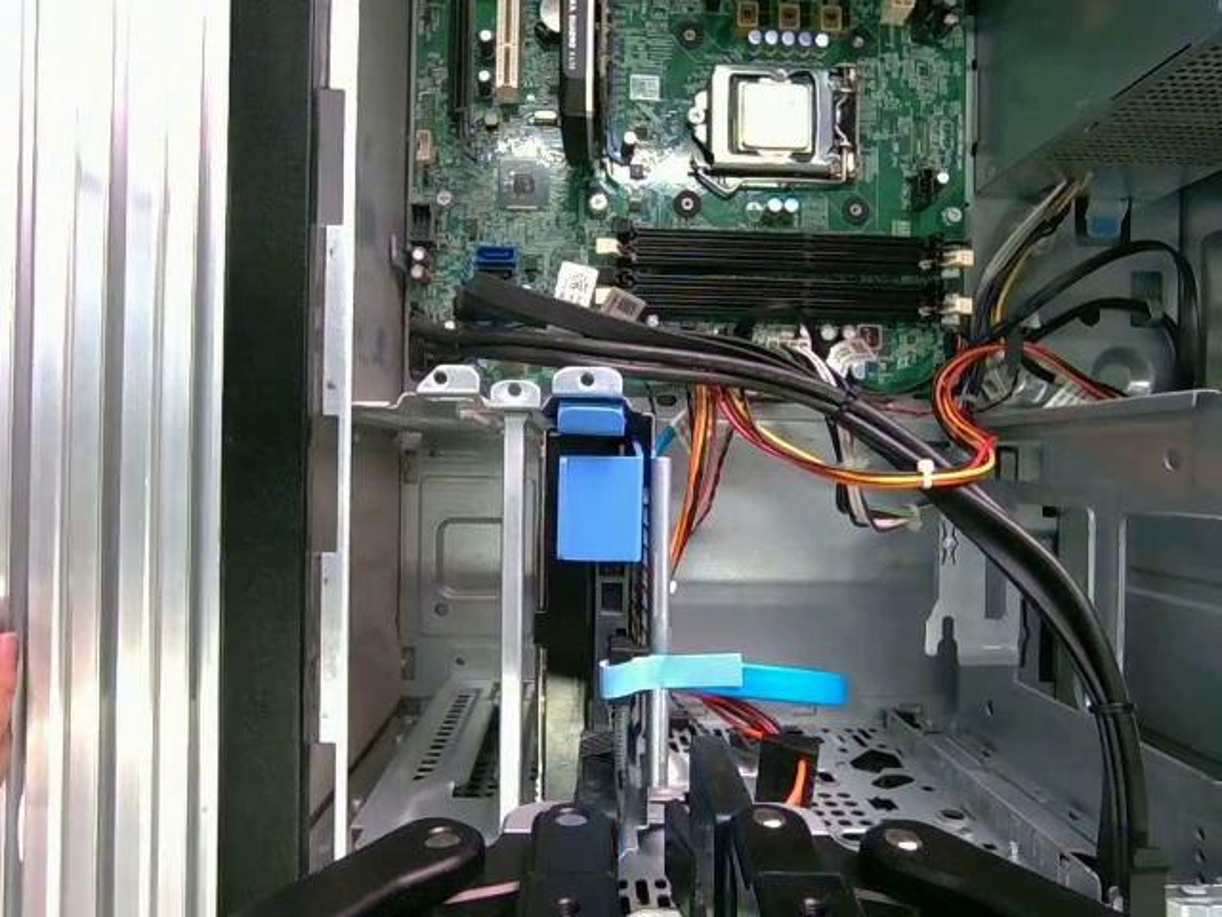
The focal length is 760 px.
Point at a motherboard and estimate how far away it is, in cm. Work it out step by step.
Pixel: (745, 167)
Edges: (411, 195), (967, 195)
Size in the image = 967 - 411 = 556 px
Real size ≈ 24.4 cm
Distance from the camera = focal length · real size / size in the image = 760 · 24.4 / 556 = 33.4 cm
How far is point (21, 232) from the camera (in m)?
0.334
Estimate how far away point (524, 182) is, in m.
0.323
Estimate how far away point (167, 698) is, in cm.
33.8
